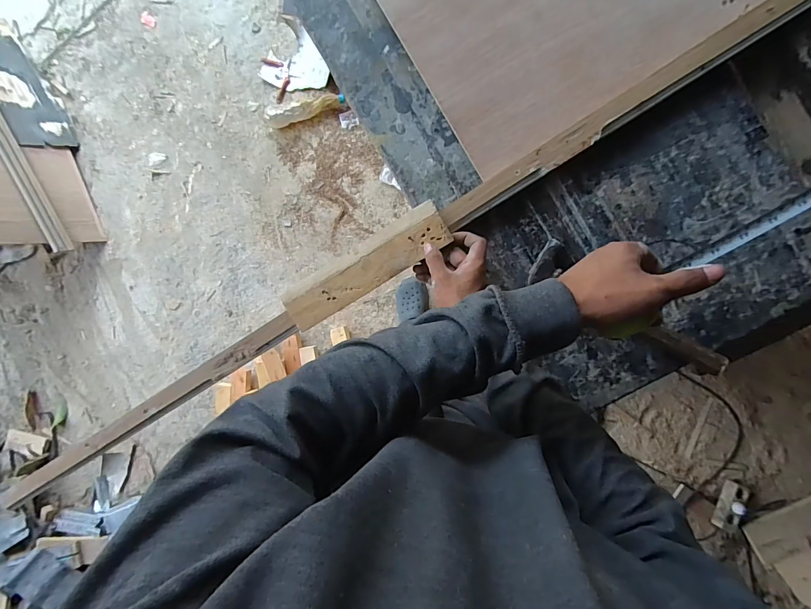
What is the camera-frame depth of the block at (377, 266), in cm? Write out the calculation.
Edge pixels: (289, 315), (441, 218)
Actual span across the view ≈ 25.4 cm
Span in the image = sqrt((441 - 289)^2 + (315 - 218)^2) = 180 px
Focal length ≈ 390 px
Depth = focal length * actual span / span in the image = 390 * 25.4 / 180 = 55.0 cm
